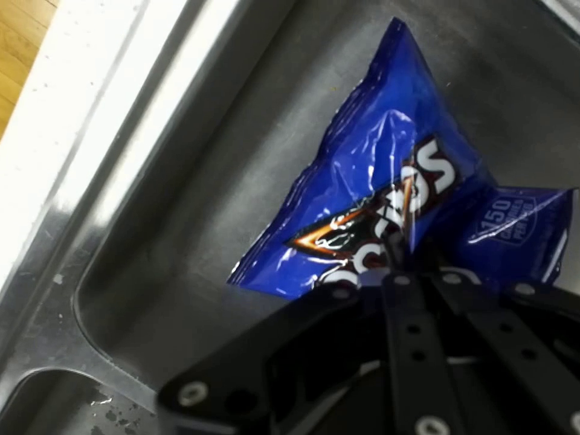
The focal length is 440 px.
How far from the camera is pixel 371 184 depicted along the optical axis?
14.8 cm

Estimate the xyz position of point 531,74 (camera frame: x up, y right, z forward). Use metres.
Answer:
(0.111, 0.187, 0.326)

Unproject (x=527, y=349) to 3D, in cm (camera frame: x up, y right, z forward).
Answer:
(-2.6, 4.8, 8.5)

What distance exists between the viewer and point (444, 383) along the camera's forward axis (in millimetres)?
77

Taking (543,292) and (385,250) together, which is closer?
(543,292)

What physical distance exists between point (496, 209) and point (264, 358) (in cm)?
9.7

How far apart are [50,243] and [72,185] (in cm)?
4.8

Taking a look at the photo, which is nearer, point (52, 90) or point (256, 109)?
point (52, 90)

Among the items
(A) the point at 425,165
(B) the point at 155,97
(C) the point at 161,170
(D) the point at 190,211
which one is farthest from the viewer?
(D) the point at 190,211

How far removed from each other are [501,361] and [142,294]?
13.92 inches

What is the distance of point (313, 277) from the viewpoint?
0.531 feet

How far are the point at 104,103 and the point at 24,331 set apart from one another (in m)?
0.195

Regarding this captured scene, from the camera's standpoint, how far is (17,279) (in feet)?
1.040

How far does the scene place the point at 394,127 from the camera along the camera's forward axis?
0.467 ft

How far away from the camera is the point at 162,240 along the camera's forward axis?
41.4 centimetres

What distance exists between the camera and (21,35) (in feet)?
4.140

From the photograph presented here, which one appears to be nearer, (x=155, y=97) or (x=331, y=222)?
(x=331, y=222)

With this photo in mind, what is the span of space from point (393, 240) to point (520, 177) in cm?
27.4

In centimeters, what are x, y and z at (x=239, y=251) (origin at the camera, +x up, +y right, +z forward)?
(-3.3, -4.8, 43.3)

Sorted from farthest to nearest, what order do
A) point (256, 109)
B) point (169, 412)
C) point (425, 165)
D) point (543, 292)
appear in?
point (256, 109) > point (425, 165) > point (543, 292) > point (169, 412)

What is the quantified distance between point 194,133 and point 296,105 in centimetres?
9.7

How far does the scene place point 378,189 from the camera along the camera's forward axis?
0.484 feet

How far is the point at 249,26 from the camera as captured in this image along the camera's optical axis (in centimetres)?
26.0
